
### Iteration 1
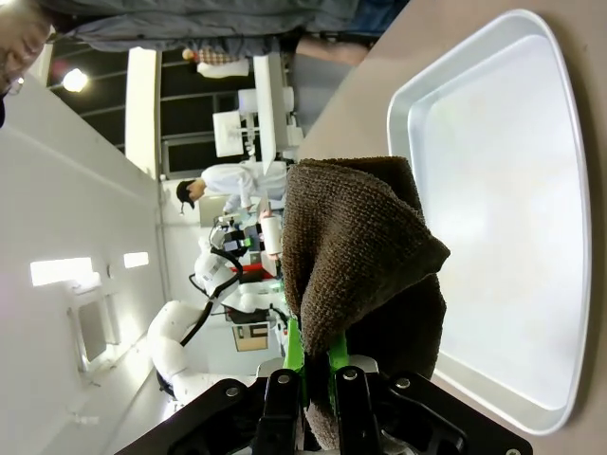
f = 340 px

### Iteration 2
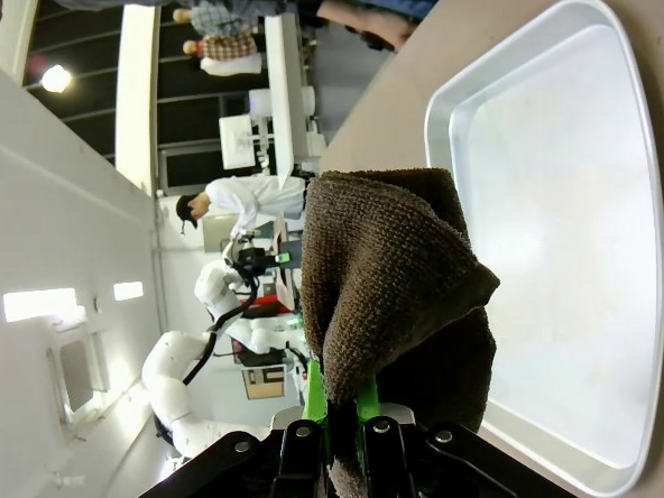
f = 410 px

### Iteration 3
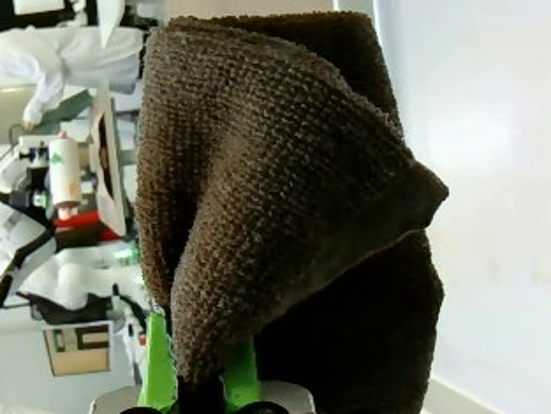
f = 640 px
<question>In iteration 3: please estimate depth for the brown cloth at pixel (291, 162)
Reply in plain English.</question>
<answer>Roughly 12.8cm from the viewpoint.</answer>
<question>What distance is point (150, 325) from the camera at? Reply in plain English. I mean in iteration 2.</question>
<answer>Roughly 511.5cm.</answer>

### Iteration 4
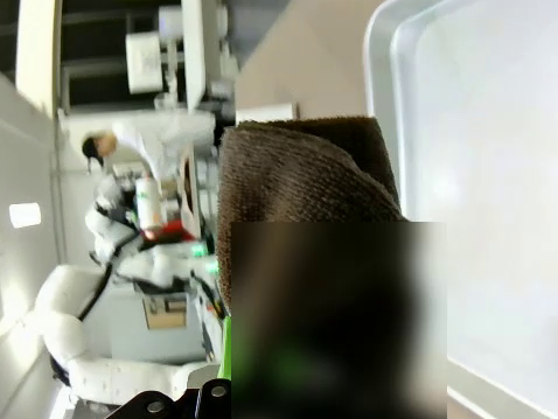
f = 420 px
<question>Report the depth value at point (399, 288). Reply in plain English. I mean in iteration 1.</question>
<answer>Maybe 13.0cm.</answer>

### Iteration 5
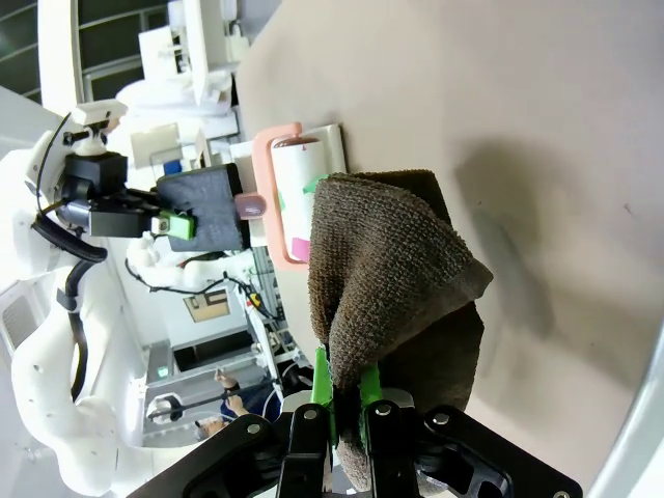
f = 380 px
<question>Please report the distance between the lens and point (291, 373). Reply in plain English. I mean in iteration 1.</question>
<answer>Its depth is about 11.1cm.</answer>
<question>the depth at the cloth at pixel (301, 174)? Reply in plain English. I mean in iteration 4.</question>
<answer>I'd say 13.6cm.</answer>
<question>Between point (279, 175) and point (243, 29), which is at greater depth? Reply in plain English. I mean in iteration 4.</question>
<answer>Looks like point (243, 29).</answer>
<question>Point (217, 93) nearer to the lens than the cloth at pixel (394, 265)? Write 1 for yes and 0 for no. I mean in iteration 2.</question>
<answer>0</answer>
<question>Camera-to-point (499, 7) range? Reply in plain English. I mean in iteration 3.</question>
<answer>It's about 33.2cm away.</answer>
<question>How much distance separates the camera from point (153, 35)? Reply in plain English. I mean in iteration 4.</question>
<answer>Looks like 461.0cm.</answer>
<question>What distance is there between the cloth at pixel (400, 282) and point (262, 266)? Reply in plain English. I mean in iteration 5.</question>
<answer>It's about 200.6cm.</answer>
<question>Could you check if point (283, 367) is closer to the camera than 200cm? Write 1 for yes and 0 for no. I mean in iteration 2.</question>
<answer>0</answer>
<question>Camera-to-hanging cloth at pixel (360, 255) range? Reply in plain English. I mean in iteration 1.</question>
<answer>The depth is 12.2cm.</answer>
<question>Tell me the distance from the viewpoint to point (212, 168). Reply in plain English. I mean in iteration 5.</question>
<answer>Estimated at 34.5cm.</answer>
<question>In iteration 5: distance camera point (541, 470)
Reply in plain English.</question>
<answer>I'd estimate 7.5cm.</answer>
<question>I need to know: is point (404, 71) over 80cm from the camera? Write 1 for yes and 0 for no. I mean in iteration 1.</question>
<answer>0</answer>
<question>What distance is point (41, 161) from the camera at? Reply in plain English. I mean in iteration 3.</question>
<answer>116.9cm, roughly.</answer>
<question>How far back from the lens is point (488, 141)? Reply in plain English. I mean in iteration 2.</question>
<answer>Point (488, 141) sits about 38.1cm away.</answer>
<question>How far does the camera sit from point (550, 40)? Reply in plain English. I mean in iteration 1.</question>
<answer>Looks like 17.5cm.</answer>
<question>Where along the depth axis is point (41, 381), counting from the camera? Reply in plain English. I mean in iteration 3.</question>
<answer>547.1cm or so.</answer>
